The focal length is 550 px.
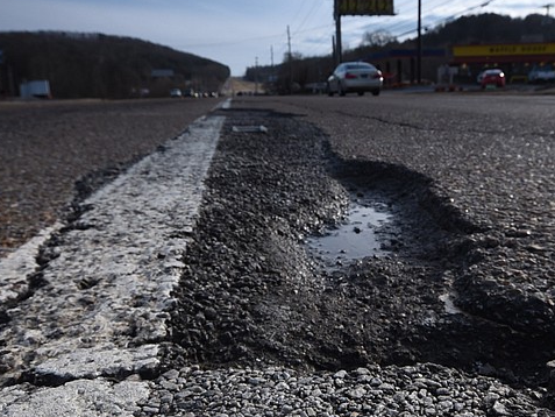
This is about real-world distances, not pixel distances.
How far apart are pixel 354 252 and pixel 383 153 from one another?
8.51ft

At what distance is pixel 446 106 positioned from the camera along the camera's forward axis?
12.2 m

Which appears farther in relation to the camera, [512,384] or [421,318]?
[421,318]

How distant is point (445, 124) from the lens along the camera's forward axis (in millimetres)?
7586

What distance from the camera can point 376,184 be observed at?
3979 millimetres

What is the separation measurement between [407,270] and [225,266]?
2.27 feet

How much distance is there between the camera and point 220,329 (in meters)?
1.52

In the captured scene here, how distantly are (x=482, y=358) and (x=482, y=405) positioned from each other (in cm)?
29

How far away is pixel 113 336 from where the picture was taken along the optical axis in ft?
4.72

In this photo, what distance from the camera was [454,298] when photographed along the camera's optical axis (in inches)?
69.0

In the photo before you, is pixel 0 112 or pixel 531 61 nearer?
pixel 0 112

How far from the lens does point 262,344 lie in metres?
1.45

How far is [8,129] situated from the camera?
28.6ft

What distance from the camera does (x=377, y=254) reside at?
2.39 m

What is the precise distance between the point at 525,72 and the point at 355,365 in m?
79.1

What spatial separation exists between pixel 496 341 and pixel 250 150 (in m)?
4.31

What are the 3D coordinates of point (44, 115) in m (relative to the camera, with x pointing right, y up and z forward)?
(-5.82, 2.31, 13.78)

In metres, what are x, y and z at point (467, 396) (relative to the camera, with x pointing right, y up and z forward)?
(0.41, -0.40, 1.17)

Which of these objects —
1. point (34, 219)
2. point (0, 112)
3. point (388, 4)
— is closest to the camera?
point (34, 219)

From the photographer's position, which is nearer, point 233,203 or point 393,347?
point 393,347

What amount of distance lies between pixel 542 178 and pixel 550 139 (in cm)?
234

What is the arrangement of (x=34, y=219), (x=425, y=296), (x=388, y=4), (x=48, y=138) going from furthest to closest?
(x=388, y=4) > (x=48, y=138) > (x=34, y=219) > (x=425, y=296)

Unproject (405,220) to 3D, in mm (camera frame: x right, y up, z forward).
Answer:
(689, -66, 2942)
